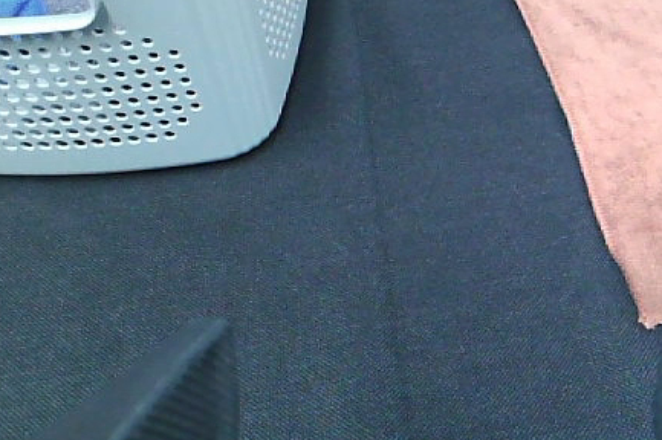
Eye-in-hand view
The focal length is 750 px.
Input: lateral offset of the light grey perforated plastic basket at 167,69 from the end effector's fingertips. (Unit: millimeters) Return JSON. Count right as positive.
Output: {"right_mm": -140}
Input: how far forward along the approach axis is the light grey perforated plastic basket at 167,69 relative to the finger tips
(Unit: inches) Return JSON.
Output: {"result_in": 11.3}
